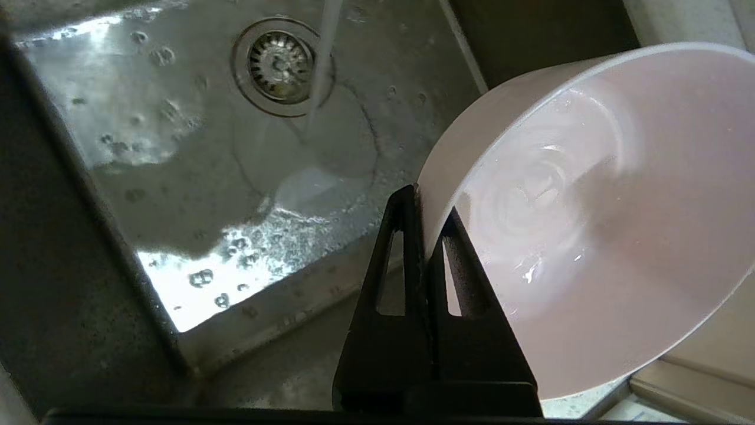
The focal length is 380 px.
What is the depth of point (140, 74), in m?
0.406
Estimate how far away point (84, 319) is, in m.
0.277
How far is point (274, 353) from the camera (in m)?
0.394
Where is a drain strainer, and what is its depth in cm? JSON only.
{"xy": [276, 45], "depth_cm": 45.4}
